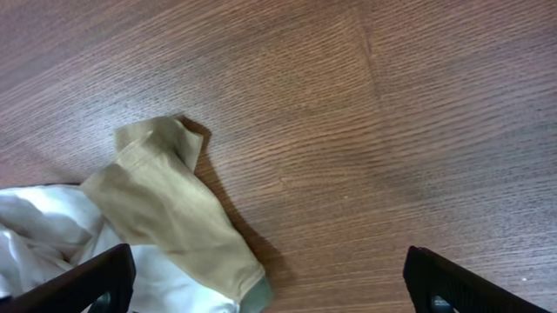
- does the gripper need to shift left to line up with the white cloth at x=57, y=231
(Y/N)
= Y
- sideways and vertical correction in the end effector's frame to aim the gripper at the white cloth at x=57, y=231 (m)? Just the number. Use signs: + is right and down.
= (-0.194, 0.093)
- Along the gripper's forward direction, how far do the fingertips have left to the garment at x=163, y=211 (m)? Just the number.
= 0.098
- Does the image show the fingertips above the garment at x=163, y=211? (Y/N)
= N
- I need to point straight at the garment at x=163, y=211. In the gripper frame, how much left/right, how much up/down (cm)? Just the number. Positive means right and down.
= (-8.3, 5.2)
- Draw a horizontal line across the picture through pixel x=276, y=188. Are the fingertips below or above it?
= below
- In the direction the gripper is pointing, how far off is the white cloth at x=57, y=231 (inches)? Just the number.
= 4.9
